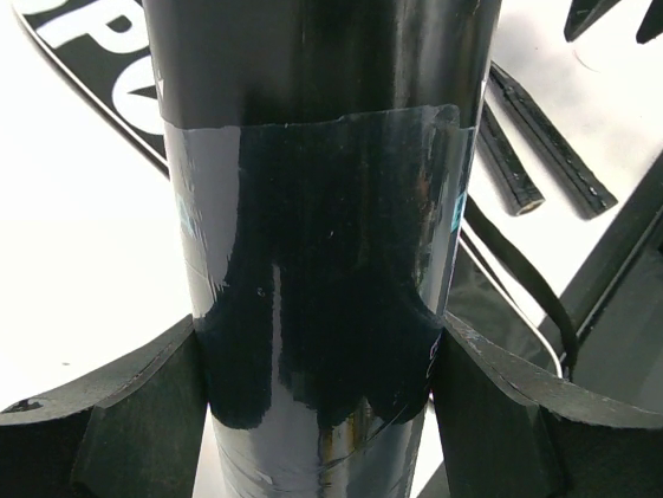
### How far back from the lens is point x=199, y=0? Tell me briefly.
Close to 68 mm.

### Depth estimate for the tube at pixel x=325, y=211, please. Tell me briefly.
Maybe 79 mm.

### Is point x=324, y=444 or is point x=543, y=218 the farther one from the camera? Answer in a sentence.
Point x=543, y=218 lies farther out.

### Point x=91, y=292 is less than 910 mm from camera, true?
yes

